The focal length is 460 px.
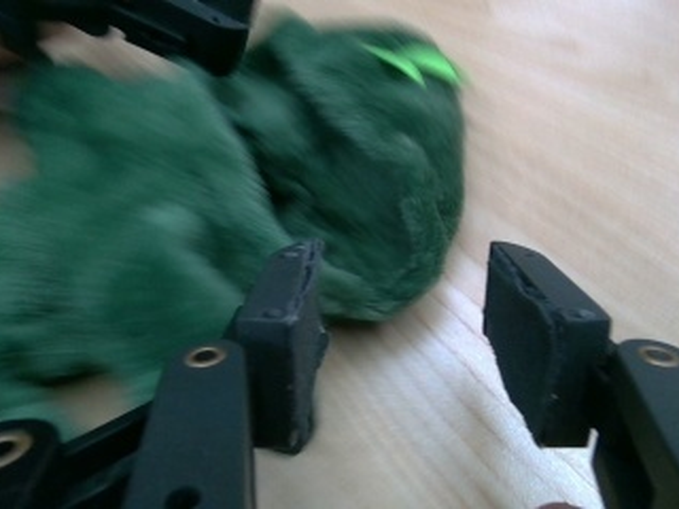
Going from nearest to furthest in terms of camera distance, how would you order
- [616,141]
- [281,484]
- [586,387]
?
[586,387]
[281,484]
[616,141]

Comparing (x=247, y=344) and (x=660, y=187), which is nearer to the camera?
(x=247, y=344)

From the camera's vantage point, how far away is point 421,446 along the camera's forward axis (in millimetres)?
142

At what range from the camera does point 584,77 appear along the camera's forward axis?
0.729 feet

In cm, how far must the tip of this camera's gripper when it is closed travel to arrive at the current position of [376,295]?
5.6

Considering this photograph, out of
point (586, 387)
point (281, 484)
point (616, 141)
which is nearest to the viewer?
point (586, 387)

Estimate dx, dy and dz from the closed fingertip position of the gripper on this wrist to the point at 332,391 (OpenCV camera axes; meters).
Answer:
(-0.018, 0.038, 0.046)

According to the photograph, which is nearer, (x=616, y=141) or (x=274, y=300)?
(x=274, y=300)

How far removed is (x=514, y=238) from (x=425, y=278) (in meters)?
0.043

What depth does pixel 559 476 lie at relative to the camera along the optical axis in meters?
0.129

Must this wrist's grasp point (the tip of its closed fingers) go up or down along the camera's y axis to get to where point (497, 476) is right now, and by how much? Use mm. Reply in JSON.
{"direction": "down", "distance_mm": 57}

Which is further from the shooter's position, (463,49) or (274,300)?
(463,49)

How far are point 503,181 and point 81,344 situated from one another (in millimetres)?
180

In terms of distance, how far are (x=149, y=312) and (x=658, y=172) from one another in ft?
0.678

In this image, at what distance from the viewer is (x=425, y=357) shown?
0.159 meters

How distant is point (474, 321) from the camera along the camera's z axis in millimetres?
164

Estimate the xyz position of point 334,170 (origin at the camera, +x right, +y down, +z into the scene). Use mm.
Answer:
(-2, -34, 188)

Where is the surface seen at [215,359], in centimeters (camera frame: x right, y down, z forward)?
(-1.9, 1.6, 7.2)

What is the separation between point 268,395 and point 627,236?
6.28 inches

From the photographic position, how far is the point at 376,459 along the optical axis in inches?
5.60

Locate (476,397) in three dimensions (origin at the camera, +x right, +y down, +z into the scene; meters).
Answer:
(0.045, 0.047, 0.147)

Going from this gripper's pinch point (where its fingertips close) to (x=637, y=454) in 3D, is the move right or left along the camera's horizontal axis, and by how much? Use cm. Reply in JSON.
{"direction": "right", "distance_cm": 2.7}

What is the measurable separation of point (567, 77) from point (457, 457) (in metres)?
0.191

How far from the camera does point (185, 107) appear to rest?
0.179 metres

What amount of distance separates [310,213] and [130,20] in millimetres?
96

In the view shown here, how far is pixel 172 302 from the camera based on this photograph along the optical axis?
158 millimetres

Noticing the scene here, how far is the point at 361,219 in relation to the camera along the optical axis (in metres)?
0.182
